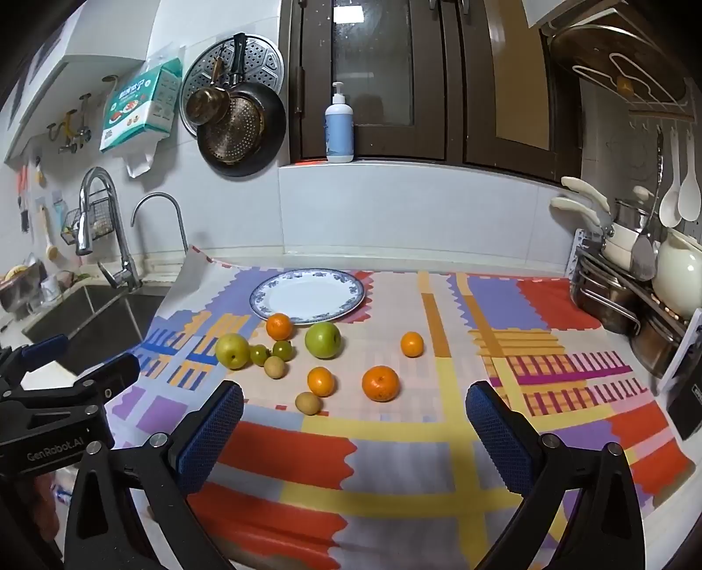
Query: From where the camera sits, is the green apple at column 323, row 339 farther or closer than the blue-and-white plate at column 310, row 295?
Result: closer
Query: Is the green apple too wide for the fingers, given they open to 1 in? (yes/no)
Result: yes
